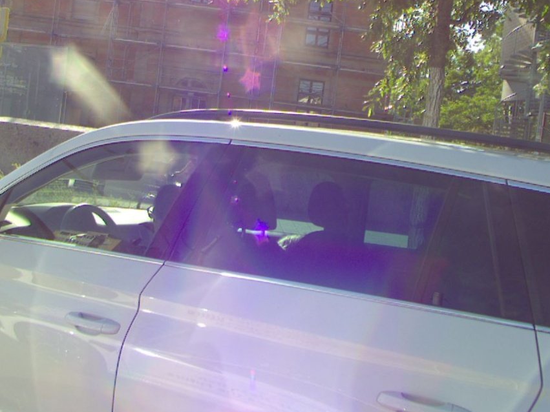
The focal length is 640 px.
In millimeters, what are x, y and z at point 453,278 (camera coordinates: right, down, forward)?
(826, 319, 3073)

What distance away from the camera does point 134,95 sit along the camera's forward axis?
31924 millimetres

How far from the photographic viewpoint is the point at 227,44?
30759 mm

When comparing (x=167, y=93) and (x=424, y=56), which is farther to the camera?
(x=167, y=93)

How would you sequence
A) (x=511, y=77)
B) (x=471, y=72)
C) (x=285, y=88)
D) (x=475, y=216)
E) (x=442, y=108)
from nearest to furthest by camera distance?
(x=475, y=216), (x=442, y=108), (x=471, y=72), (x=511, y=77), (x=285, y=88)

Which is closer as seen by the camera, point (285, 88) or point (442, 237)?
point (442, 237)

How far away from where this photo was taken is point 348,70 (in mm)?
31979

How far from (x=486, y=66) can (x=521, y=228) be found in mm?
4118

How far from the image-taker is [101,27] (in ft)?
105

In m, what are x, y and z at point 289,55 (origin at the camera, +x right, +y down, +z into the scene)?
(0.74, -7.56, 32.89)

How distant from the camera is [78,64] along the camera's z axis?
2459 cm

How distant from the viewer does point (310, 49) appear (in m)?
32.9

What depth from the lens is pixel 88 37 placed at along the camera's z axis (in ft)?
103

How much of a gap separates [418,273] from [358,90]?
30909mm

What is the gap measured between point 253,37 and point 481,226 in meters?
31.5

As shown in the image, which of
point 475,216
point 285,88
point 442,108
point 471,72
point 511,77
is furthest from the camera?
point 285,88

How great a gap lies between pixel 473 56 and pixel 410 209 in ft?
13.4

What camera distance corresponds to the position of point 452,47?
487 cm

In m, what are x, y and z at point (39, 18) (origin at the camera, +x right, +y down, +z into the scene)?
(-12.34, -9.45, 32.13)

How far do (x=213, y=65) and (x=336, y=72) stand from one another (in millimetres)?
6343

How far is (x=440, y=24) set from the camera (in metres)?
4.80

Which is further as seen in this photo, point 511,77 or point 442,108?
point 511,77

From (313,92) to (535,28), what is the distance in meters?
30.6
